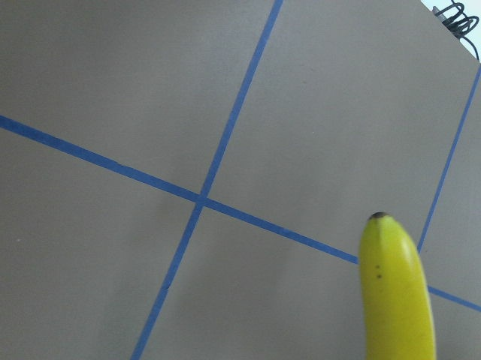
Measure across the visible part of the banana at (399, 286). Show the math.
Real size ≈ 2.8 cm
Opposite edges: (361, 289), (425, 284)
Apparent size = √((425 − 361)² + (289 − 284)²) = 64 px
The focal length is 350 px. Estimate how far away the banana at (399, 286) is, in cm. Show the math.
Distance = focal length × real size / apparent size = 350 × 2.8 / 64 = 15.3 cm
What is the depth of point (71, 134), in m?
0.326
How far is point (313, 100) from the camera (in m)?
0.455
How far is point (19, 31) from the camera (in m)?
0.300
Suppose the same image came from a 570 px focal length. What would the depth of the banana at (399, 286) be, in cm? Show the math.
Distance = focal length × real size / apparent size = 570 × 2.8 / 64 = 24.9 cm
